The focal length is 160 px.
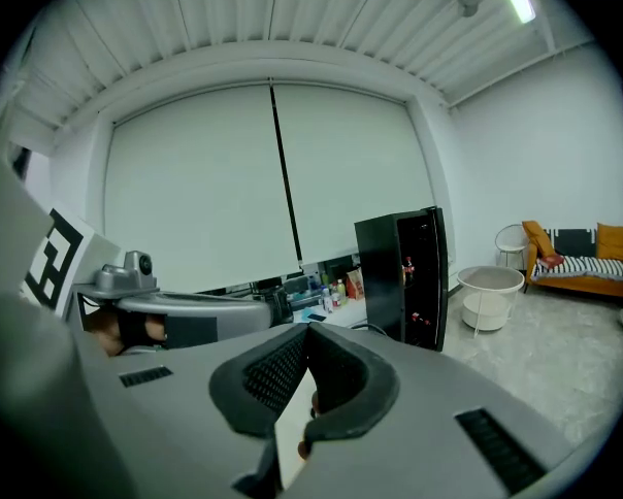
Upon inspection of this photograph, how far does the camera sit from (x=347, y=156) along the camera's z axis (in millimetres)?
1250

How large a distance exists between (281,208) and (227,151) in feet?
2.12

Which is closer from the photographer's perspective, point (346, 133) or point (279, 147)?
point (279, 147)

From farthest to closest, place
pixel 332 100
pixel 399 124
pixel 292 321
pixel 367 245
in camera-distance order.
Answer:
1. pixel 399 124
2. pixel 332 100
3. pixel 292 321
4. pixel 367 245

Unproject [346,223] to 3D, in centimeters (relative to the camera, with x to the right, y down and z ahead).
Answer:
(29.0, -22.1, 127.5)

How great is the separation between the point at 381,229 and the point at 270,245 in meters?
0.77

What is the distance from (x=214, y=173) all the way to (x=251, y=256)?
27.61 inches

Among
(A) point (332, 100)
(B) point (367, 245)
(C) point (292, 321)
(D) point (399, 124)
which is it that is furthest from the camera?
(D) point (399, 124)

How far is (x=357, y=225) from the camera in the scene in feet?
3.26

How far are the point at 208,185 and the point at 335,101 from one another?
1457 mm

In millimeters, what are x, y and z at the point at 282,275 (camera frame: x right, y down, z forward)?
(-224, 202, 1168)

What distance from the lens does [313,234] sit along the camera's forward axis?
120.8 centimetres

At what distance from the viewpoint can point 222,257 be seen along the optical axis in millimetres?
1053

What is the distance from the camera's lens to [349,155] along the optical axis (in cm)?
125.4

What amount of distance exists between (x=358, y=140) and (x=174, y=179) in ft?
5.40

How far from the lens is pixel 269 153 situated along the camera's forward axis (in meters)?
1.09

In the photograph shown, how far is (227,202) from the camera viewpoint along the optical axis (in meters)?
1.04

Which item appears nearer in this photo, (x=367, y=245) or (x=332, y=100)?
(x=367, y=245)

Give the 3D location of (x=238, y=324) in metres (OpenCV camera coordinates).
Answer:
(-0.050, 0.052, 0.096)

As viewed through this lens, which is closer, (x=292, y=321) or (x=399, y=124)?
(x=292, y=321)

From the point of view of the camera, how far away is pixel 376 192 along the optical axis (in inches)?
52.80

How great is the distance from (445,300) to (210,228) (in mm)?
1685

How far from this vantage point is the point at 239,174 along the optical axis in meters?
1.05
